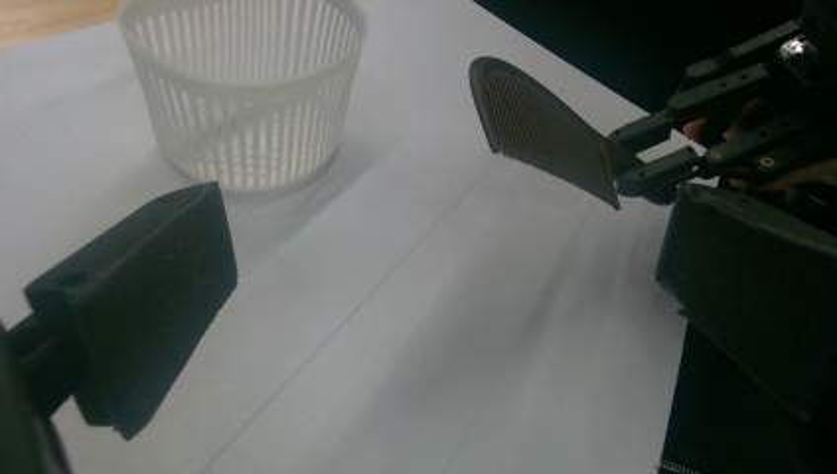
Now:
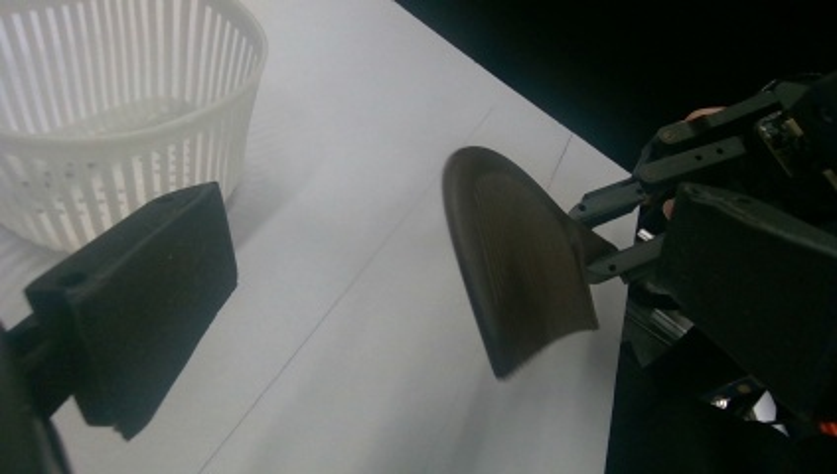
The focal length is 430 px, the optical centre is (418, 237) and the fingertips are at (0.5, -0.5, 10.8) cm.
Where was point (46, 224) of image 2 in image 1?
[200, 170]
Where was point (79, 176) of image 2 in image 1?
[225, 134]
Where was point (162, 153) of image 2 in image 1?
[283, 112]
